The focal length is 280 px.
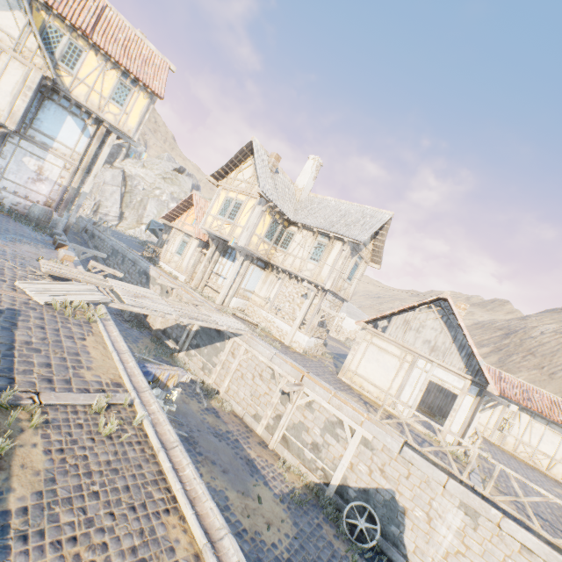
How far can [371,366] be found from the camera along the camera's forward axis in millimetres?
14180

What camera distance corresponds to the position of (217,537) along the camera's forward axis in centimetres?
338

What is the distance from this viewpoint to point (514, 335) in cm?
6234

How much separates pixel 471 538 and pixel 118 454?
1036 centimetres

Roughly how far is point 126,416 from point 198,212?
1766 centimetres

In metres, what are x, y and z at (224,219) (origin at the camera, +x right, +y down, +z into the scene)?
(-3.45, -3.72, 17.11)

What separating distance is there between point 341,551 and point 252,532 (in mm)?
2996

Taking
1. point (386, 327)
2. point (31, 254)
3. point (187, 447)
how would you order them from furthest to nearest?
point (386, 327) > point (31, 254) > point (187, 447)

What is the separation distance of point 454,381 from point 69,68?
78.9 ft

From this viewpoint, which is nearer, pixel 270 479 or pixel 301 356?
pixel 270 479

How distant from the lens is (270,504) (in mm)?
8859

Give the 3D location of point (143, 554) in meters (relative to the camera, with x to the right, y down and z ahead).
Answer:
(-1.42, 2.82, 2.89)

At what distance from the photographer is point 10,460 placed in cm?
315

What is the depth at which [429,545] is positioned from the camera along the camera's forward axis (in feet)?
28.5

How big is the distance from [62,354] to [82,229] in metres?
26.2

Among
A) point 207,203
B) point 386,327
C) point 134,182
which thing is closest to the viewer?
point 386,327

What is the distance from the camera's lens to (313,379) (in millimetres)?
11828

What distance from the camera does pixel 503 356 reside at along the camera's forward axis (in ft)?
183

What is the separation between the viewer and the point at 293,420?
11820 millimetres

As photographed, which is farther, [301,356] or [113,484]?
[301,356]

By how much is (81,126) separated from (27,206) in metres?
5.32

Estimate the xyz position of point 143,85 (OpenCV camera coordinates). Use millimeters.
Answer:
(-8054, -11451, 16469)
